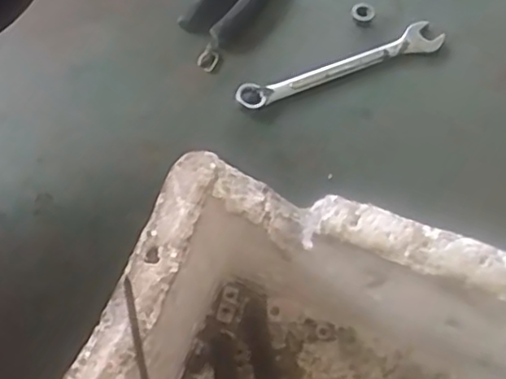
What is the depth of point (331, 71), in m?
0.572
